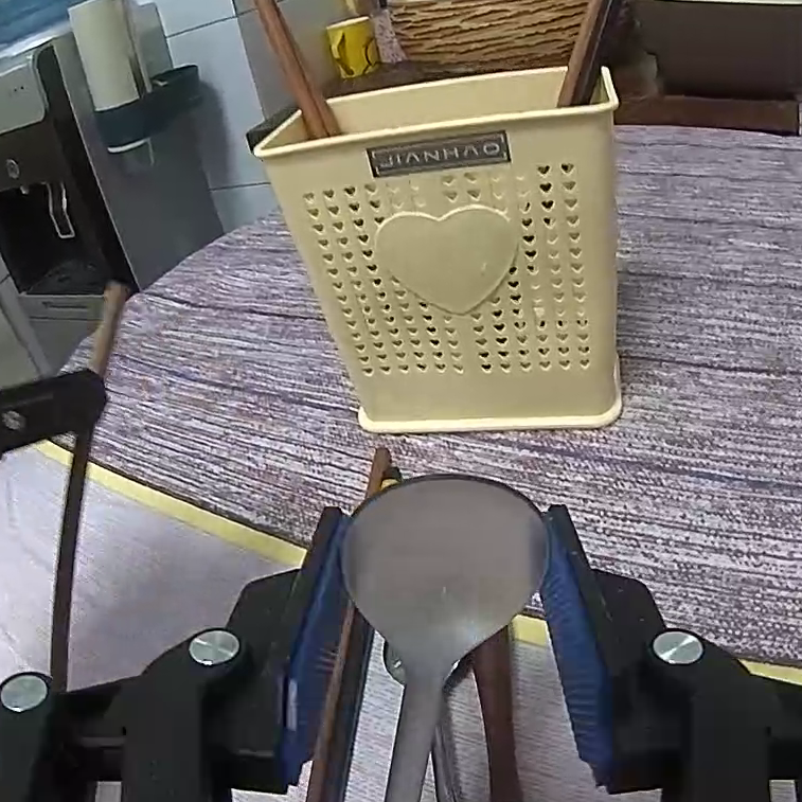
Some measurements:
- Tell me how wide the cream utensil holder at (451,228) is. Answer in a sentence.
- That'd be about 13.0 cm.
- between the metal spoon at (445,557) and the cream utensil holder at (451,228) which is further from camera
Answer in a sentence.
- The cream utensil holder, it's more distant.
